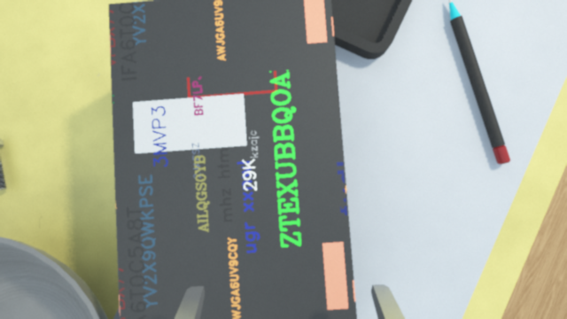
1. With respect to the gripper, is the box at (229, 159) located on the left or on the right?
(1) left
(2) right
1
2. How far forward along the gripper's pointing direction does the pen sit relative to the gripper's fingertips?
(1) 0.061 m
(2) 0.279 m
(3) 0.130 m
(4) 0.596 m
3
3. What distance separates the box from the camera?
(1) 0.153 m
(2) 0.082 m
1
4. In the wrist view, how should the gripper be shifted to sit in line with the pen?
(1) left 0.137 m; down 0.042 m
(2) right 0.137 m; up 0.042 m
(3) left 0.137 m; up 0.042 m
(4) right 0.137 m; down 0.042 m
2
